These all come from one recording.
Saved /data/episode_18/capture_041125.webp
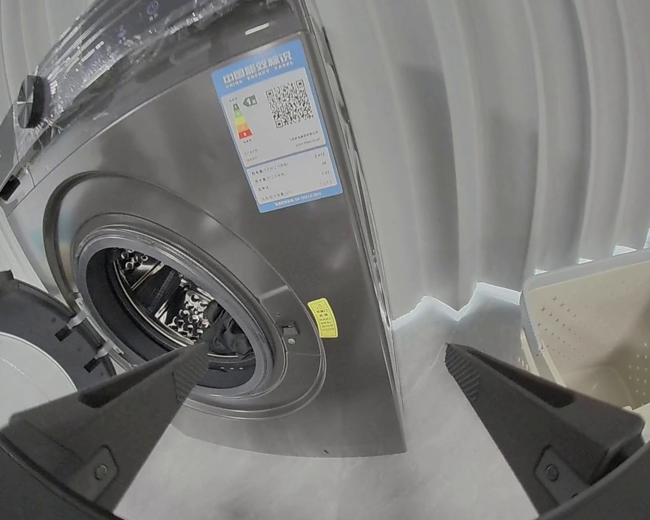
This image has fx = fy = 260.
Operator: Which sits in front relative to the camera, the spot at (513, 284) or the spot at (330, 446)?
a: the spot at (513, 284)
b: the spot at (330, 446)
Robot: b: the spot at (330, 446)
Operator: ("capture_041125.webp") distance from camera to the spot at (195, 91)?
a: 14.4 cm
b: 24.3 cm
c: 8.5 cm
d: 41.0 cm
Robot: a: 14.4 cm
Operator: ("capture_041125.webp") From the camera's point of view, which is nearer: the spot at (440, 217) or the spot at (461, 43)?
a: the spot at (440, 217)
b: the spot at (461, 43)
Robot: b: the spot at (461, 43)
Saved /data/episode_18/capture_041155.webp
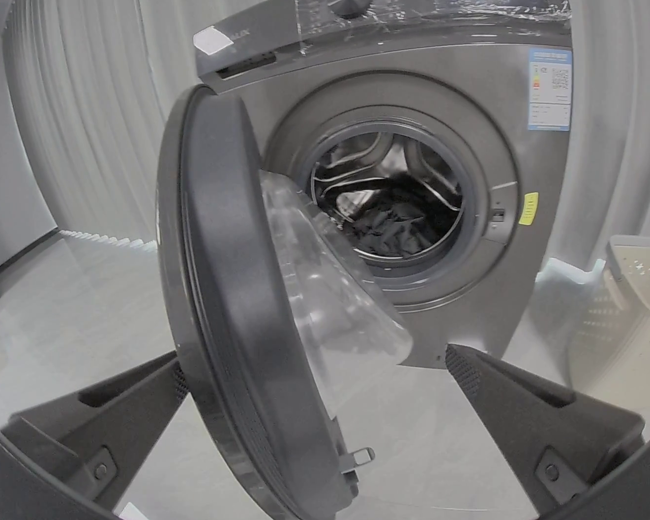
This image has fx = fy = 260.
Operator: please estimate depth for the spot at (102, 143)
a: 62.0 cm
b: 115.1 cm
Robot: b: 115.1 cm
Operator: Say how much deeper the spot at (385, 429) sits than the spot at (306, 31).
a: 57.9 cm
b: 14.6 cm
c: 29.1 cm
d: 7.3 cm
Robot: c: 29.1 cm
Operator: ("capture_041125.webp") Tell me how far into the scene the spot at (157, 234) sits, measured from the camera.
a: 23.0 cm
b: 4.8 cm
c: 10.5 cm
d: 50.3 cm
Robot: a: 23.0 cm
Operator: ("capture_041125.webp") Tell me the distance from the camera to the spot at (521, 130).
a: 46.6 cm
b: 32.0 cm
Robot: a: 46.6 cm
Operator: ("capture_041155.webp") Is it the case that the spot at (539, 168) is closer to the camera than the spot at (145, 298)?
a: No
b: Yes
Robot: b: Yes
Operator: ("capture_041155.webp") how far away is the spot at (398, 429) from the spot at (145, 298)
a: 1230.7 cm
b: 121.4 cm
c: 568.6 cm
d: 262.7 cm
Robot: b: 121.4 cm
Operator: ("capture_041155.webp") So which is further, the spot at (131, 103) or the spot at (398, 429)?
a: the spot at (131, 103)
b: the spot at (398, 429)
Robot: a: the spot at (131, 103)
